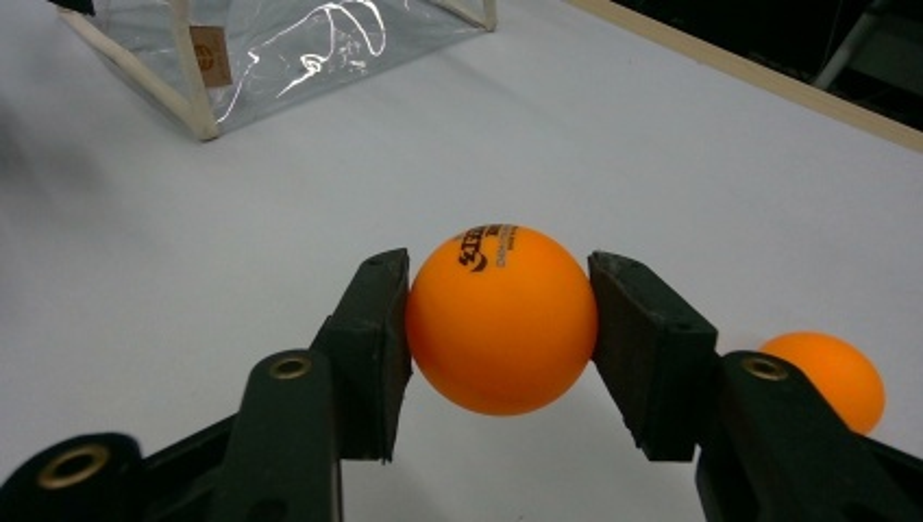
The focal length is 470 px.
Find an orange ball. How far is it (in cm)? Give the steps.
Pixel: (501, 303)
Endpoints: (433, 252), (567, 386)
Apparent size = √((567 − 433)² + (386 − 252)²) = 190 px
Actual size ≈ 3.1 cm
Depth = focal length × actual size ÷ apparent size = 470 × 3.1 ÷ 190 = 7.7 cm
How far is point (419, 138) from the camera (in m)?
0.285
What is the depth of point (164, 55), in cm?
32.0
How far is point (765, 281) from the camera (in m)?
0.229
